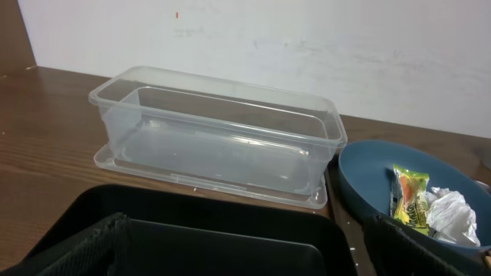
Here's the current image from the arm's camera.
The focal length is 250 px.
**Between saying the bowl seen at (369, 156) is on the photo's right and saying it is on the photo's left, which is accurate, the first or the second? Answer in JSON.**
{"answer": "the first"}

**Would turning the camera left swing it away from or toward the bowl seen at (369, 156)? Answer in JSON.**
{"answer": "away from"}

